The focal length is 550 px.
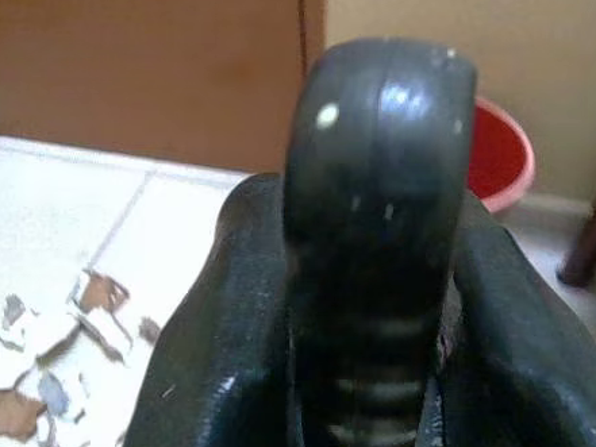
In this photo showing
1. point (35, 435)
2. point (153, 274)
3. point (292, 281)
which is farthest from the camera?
point (153, 274)

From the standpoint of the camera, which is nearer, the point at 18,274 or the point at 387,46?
the point at 387,46

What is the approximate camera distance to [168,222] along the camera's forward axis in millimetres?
1065

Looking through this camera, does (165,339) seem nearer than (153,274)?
Yes

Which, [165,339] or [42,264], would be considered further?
[42,264]

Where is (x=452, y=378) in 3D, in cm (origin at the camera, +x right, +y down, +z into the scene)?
(1.9, 1.8, 6.8)

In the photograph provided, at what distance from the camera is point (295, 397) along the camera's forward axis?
0.225ft

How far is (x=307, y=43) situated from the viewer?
0.848 m

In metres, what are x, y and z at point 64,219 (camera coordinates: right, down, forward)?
(-0.450, -0.010, 1.091)

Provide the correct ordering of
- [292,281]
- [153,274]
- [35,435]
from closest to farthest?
[292,281], [35,435], [153,274]

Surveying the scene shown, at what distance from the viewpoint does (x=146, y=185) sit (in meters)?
1.134

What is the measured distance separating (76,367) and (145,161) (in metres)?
0.458

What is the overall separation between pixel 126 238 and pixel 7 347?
258 mm

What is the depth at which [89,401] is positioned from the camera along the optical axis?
85.0cm

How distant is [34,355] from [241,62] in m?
0.566

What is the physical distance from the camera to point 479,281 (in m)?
0.066

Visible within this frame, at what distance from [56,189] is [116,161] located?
13.1 cm

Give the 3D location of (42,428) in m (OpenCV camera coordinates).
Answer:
(-0.363, 0.291, 0.833)

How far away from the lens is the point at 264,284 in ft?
0.213

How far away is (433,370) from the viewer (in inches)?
2.70

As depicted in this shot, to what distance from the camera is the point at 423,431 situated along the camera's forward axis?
2.91 inches

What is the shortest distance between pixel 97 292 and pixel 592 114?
832 millimetres

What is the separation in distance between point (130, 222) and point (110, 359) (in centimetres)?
28.2
